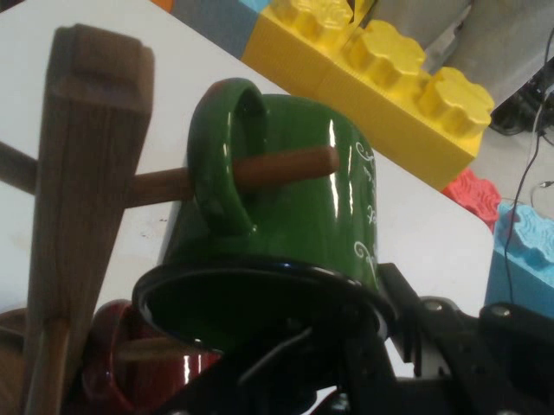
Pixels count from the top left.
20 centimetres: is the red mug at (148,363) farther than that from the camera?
Yes.
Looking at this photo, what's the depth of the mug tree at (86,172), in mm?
131 millimetres.
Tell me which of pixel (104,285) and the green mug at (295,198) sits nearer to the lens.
The green mug at (295,198).
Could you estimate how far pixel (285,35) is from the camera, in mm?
909 millimetres.
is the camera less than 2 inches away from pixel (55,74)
No.
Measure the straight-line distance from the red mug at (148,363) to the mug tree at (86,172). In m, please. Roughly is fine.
0.16 metres.
